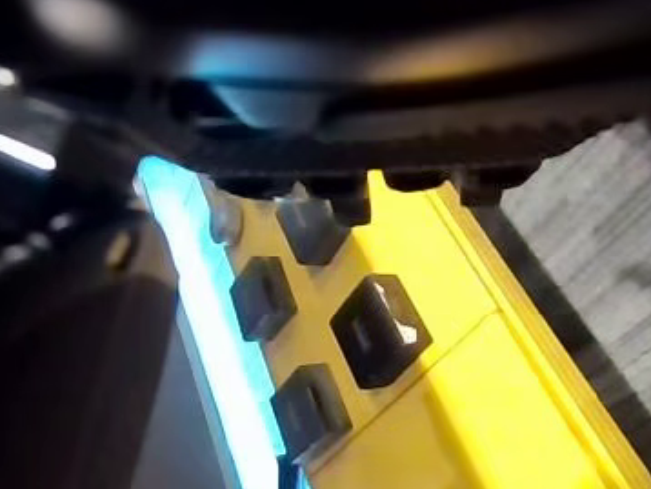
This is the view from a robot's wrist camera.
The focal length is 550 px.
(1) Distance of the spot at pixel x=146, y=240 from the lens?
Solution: 2.5 in
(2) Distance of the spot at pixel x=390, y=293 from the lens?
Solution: 26.3 in
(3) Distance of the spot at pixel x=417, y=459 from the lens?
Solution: 25.9 in
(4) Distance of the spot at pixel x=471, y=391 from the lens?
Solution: 23.8 in
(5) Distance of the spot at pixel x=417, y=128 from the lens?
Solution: 2.5 in
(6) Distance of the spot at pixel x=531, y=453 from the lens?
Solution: 21.5 in
